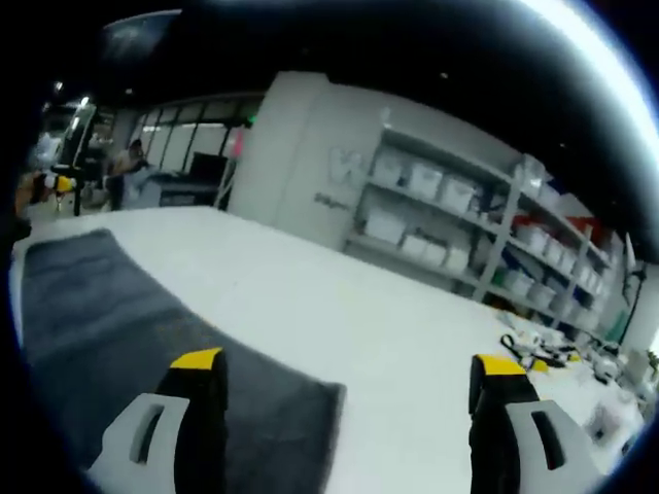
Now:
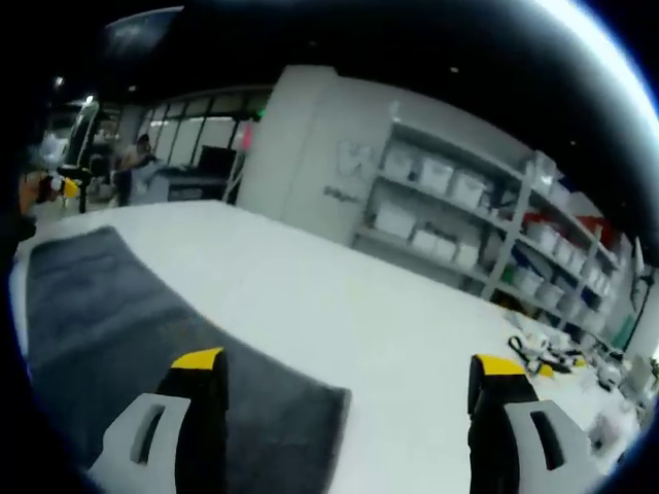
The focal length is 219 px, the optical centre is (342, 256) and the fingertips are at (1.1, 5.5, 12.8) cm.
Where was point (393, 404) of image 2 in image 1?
[388, 401]
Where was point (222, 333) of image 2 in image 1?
[218, 333]
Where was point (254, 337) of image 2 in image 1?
[249, 336]
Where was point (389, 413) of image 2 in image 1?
[384, 409]
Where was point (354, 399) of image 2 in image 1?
[348, 394]
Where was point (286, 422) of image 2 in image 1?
[282, 418]
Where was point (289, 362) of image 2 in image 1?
[284, 360]
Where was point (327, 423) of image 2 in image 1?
[323, 417]
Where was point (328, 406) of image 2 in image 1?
[324, 401]
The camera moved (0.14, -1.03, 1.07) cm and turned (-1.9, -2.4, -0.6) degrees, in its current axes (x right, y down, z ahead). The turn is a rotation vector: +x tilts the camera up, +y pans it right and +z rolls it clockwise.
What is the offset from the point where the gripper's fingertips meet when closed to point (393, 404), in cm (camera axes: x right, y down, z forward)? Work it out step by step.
Same point in image 1: (388, 401)
Lens distortion: too large to triangulate
Depth by eye ≈ 24.3 cm
Right of the camera ≈ 6.9 cm
Down from the camera ≈ 20.2 cm
Offset = (right, down, depth) - fingertips = (6.9, 20.2, 24.3) - (1.1, 5.5, 12.8) = (5.8, 14.7, 11.5) cm
Would the fingertips close on that exact spot? no
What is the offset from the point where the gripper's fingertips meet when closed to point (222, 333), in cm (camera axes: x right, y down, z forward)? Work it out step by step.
Same point in image 1: (218, 333)
Lens distortion: noticeable, but triangulation still works here
Corrected for the turn = (218, 333) rotated by (1.9, 2.4, 0.6) degrees = (230, 322)
Parallax in y = 322 - 333 = -11 px
Pixels from centre = 322 - 256 = 66 px
Depth = (focal length · move down - pixels from centre · move ahead) / parallax = (219 · (-1.03) - 66 · 1.07) / (-11) = (-225.57 - 70.62) / (-11) = -296.19 / (-11) = 26.9 cm
Right of the camera ≈ -17.3 cm
Down from the camera ≈ 11.2 cm
Offset = (right, down, depth) - fingertips = (-17.3, 11.2, 26.9) - (1.1, 5.5, 12.8) = (-18.4, 5.7, 14.1) cm
Would the fingertips close on that exact spot? no
